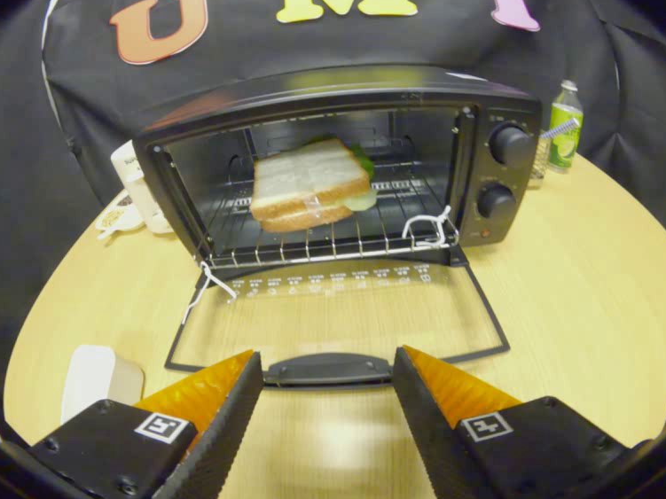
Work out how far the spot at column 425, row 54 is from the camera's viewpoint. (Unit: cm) 49.5 centimeters
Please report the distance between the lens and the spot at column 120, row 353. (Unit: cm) 20.2 centimeters
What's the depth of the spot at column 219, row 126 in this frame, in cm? 16.0 centimeters
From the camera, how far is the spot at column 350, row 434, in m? 0.143 meters
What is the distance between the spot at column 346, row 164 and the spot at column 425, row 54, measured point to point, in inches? 21.5 inches
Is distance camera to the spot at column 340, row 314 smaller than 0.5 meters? Yes
